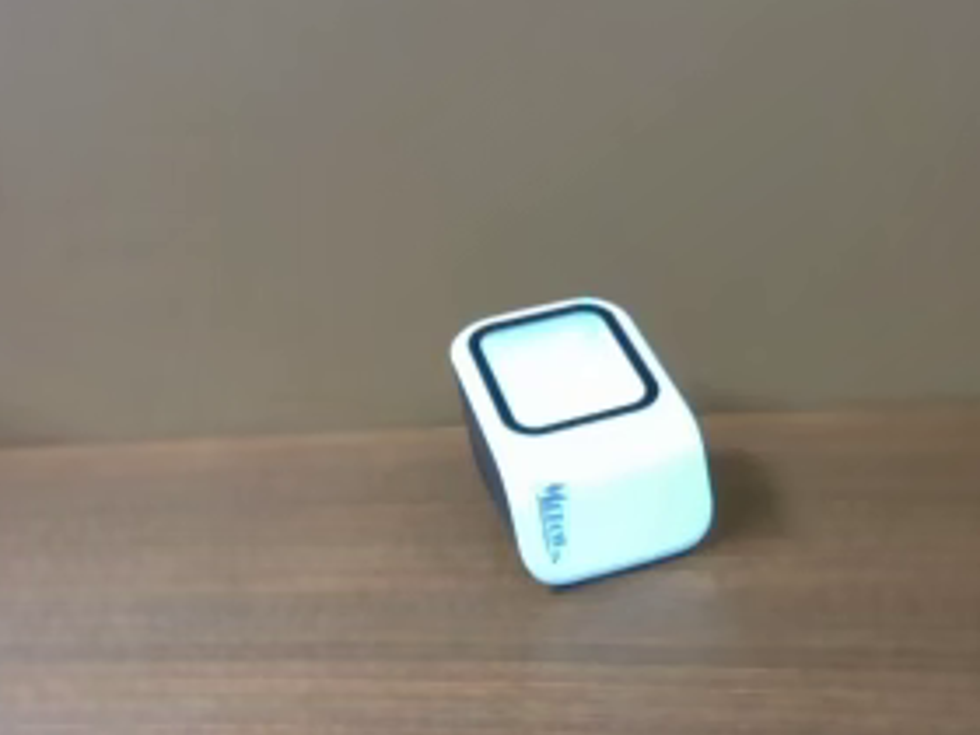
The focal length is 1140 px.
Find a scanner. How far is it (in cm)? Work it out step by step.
Location: (579, 442)
Edge pixels: (484, 465), (689, 407)
Size in pixels = sqrt((689 - 484)^2 + (465 - 407)^2) = 213 px
Physical size ≈ 9.3 cm
Distance = focal length * physical size / size in pixels = 1140 * 9.3 / 213 = 49.8 cm
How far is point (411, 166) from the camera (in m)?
0.60
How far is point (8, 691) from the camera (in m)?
0.48
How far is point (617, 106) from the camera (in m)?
0.57
